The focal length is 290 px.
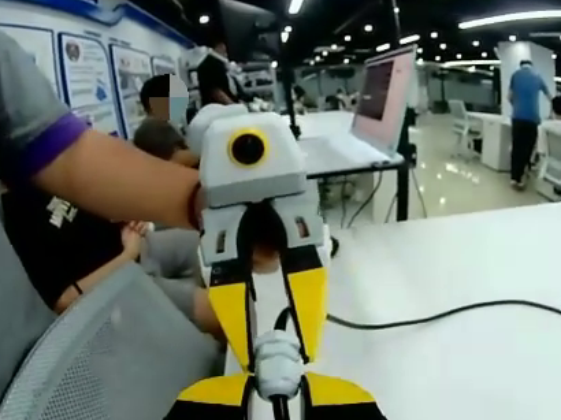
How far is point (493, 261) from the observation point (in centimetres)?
44.1

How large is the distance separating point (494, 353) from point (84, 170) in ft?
1.832

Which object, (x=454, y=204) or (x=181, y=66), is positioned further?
(x=181, y=66)

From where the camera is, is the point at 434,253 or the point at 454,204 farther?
the point at 454,204

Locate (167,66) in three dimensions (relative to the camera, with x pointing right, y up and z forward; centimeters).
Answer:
(-135.4, 180.7, 308.0)

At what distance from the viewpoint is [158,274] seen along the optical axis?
0.945m

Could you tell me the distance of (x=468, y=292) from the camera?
0.384 meters

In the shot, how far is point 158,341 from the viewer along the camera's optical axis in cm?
27.5

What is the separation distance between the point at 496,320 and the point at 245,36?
1.476 metres

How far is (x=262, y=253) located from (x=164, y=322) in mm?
162

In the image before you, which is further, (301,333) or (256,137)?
(256,137)

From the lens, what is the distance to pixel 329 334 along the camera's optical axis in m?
0.359

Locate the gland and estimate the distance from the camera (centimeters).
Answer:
[278,364], 10.6 centimeters

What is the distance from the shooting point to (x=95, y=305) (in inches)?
9.07

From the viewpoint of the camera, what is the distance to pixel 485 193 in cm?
260.1

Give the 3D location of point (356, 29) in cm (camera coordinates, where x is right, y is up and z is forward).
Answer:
(140.6, 332.0, 443.8)

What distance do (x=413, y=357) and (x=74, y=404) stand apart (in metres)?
0.371

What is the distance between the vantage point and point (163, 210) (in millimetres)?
301
